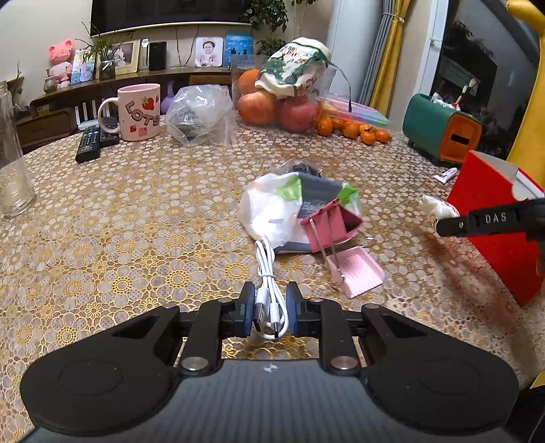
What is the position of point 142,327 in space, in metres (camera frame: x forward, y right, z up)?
(0.080, -0.046, -0.037)

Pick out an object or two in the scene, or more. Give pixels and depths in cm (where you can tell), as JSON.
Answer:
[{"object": "plastic bag", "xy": [201, 115], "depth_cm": 37.9}, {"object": "box", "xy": [493, 187]}, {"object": "coiled white USB cable", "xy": [267, 273]}, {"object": "glass jar", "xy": [9, 160]}, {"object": "small pink dustpan", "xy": [361, 273], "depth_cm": 21.8}, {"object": "gold-patterned tablecloth", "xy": [137, 221], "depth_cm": 24.1}]

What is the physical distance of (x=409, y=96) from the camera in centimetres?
137.9

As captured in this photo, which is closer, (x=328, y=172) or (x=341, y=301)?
(x=341, y=301)

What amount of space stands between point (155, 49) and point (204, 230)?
176.0 centimetres

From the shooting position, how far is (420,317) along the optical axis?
0.19 meters

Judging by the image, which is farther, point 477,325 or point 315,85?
point 315,85

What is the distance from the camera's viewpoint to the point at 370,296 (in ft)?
0.67

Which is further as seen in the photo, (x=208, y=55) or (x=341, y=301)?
(x=208, y=55)

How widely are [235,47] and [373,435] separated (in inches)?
78.53

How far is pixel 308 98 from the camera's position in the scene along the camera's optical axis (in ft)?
1.56

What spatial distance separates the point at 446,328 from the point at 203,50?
1.97 metres

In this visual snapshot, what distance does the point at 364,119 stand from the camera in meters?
0.55

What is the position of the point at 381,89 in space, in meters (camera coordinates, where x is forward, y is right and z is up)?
(1.382, 0.729, 0.904)

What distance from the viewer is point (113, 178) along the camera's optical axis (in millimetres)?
300

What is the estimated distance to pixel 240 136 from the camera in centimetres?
44.9

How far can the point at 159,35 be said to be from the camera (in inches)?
51.08

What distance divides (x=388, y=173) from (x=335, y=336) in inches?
15.99
